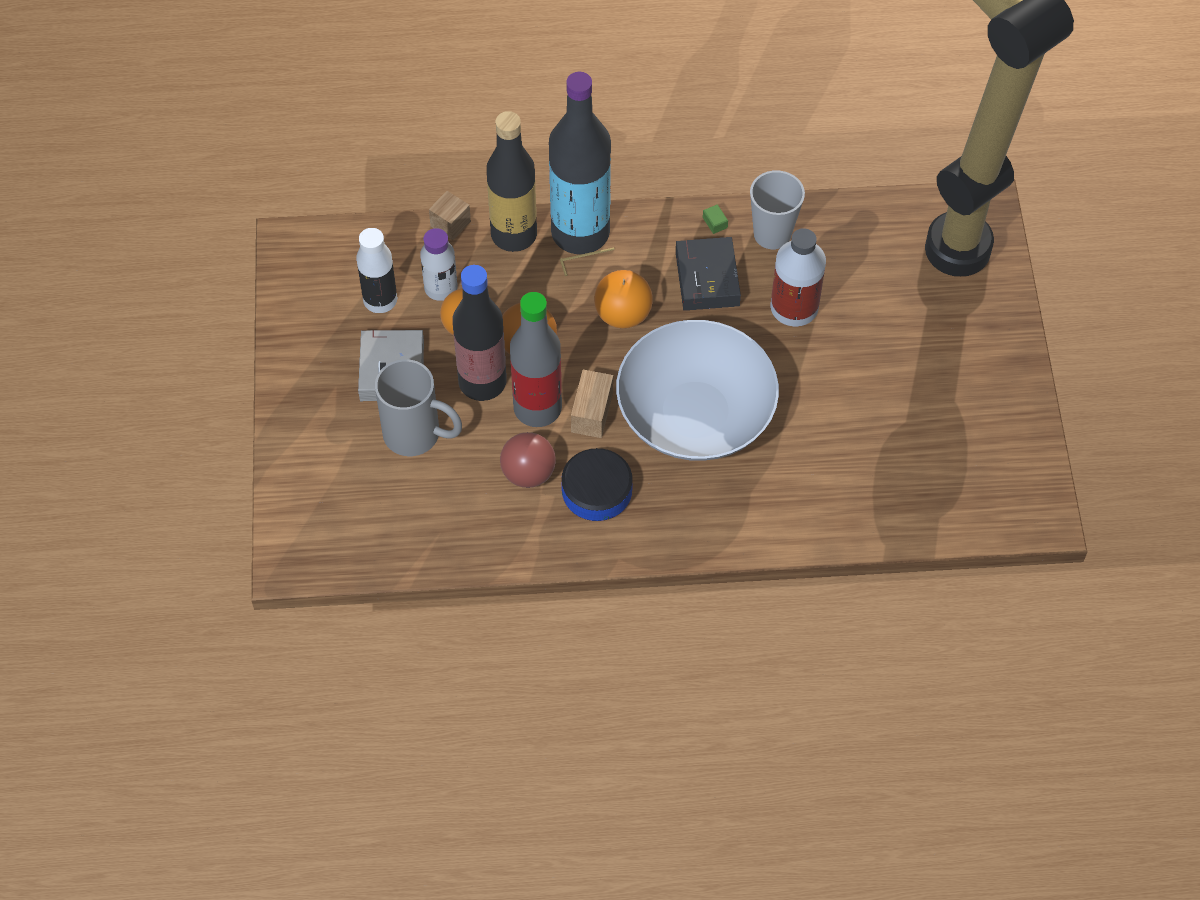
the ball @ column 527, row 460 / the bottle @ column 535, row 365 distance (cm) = 12
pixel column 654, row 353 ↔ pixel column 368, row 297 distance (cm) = 37
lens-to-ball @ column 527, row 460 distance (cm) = 266
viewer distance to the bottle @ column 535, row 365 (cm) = 264
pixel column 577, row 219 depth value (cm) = 282
